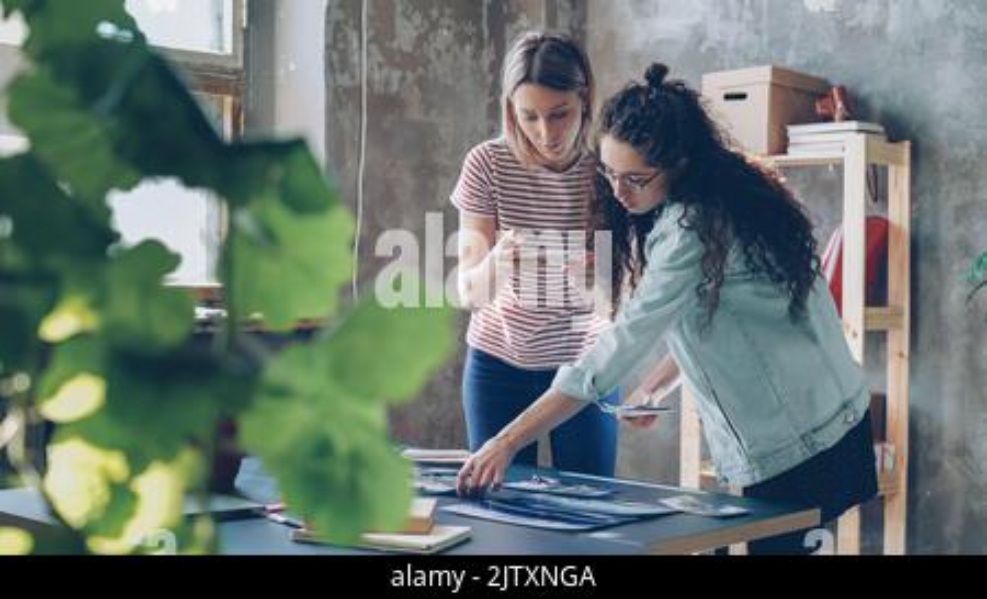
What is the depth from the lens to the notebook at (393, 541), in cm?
161.8
